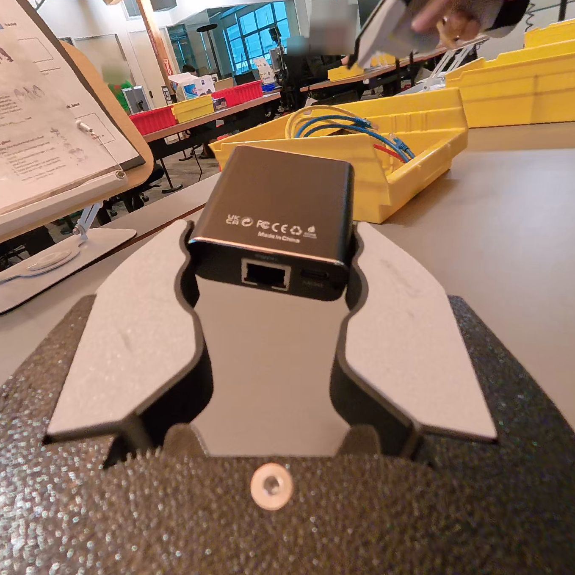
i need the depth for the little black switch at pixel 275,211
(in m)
Its depth is about 0.117 metres.
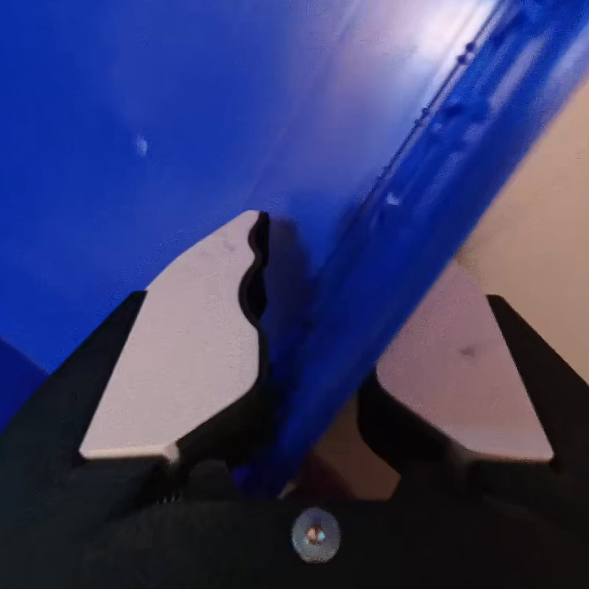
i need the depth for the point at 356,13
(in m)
Its depth is about 0.130 metres.
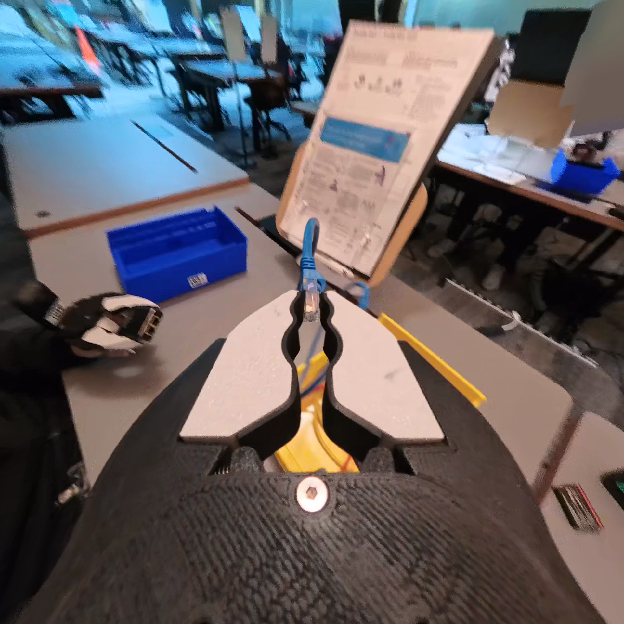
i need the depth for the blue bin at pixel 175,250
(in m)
Its depth is about 0.762 metres.
